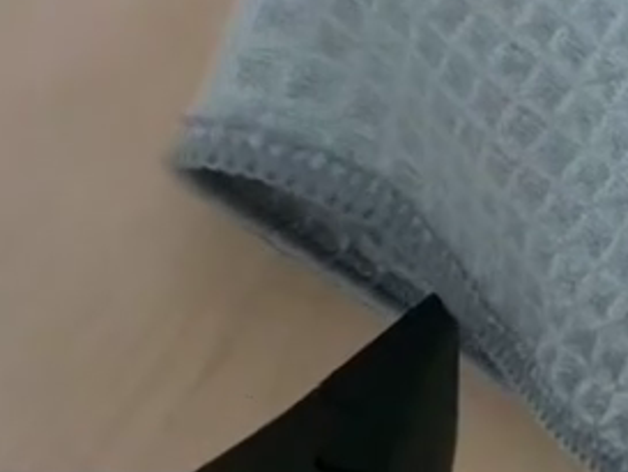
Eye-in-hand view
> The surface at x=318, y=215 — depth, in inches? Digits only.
4
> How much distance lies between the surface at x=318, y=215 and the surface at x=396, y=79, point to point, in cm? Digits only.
2
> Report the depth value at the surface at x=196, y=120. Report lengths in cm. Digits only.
11
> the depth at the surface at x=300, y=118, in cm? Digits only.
10
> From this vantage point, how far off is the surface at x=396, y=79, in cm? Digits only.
11
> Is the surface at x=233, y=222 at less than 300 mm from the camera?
Yes
